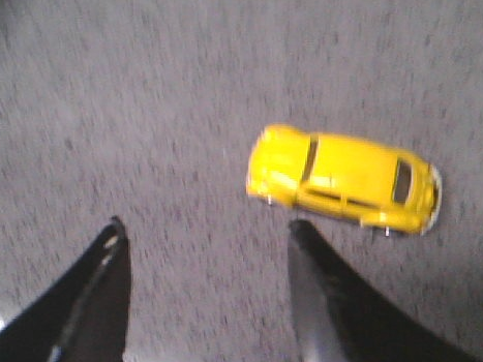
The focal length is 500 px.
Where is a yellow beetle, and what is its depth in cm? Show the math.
Location: (354, 178)
Edges: (252, 154), (440, 202)
Size in the image = √((440 - 252)² + (202 - 154)²) = 194 px
Physical size ≈ 10.9 cm
Depth = focal length × physical size / size in the image = 500 × 10.9 / 194 = 28.1 cm
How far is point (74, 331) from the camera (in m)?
0.076
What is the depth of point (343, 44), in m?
0.357
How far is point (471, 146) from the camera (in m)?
0.311
